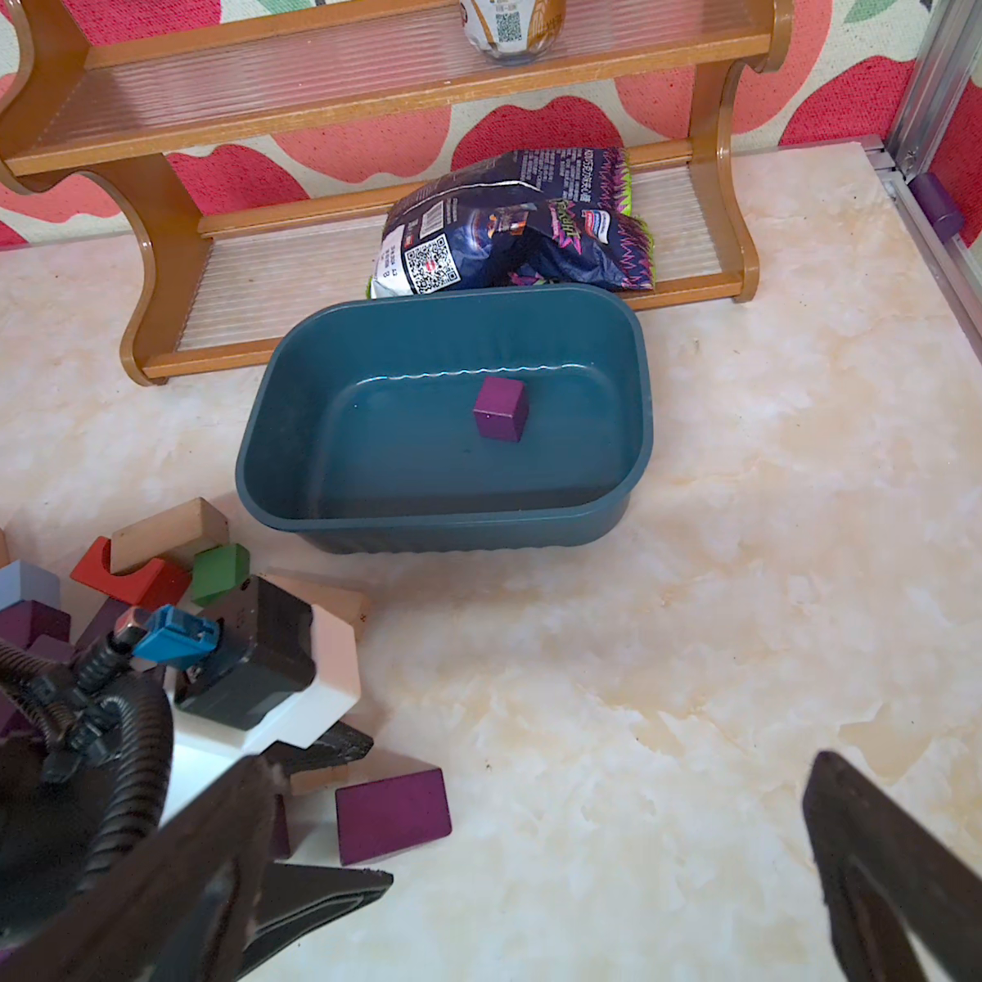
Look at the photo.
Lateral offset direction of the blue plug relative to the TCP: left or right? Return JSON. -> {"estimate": "left"}
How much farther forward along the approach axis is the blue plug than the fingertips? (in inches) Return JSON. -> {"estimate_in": 3.1}
